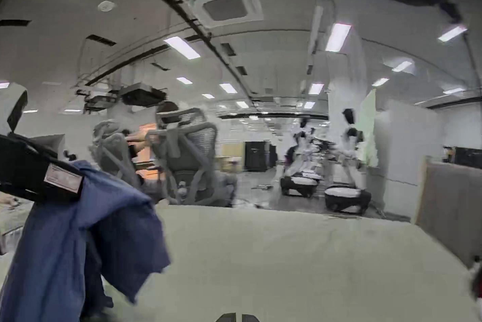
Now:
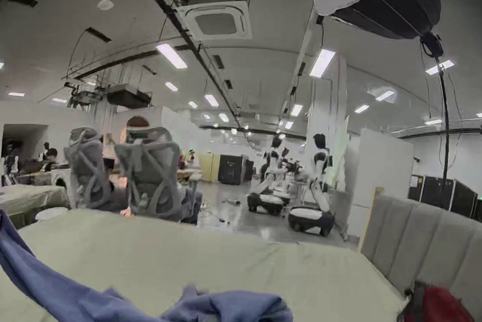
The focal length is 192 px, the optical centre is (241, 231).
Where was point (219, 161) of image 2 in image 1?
[244, 148]
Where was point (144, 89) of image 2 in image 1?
[158, 86]
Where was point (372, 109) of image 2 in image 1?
[391, 81]
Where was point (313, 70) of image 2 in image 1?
[328, 46]
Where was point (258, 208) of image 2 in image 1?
[291, 191]
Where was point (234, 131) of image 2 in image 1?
[253, 118]
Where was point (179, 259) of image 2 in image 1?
[243, 242]
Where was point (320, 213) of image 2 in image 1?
[357, 190]
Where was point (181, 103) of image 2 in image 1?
[196, 96]
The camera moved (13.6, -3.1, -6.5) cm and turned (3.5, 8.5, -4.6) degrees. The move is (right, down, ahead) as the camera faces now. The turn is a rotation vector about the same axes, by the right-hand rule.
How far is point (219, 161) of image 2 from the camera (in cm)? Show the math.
In image 1: (244, 148)
Lens distortion: small
With the camera's turn undone = (244, 148) rotated by (-3.5, -8.5, 4.6) degrees = (222, 160)
Disparity in x = 222 - 219 = 3 px, too small to triangulate
Estimated depth: about 719.3 cm
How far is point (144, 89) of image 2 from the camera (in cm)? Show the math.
In image 1: (158, 86)
Lens distortion: too large to triangulate
Estimated depth: about 531.1 cm
